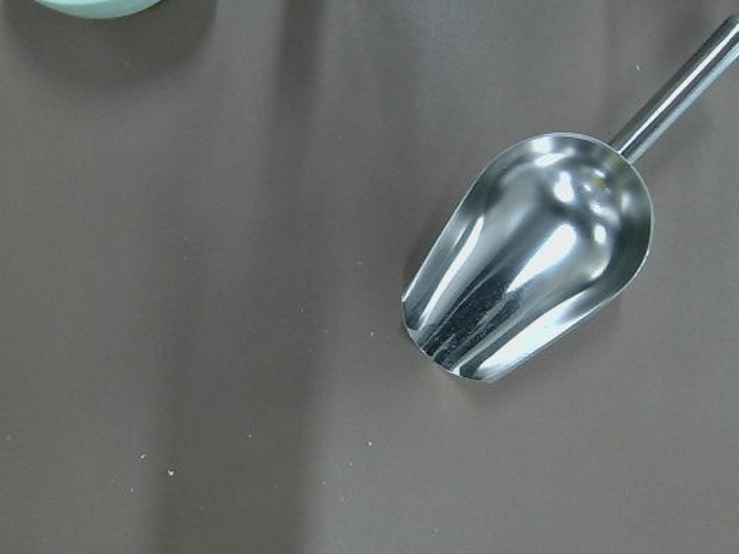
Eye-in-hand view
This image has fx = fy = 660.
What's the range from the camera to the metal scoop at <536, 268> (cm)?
36.7 centimeters

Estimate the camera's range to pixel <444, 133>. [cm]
39.9 centimeters

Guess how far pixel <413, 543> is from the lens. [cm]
37.8 centimeters

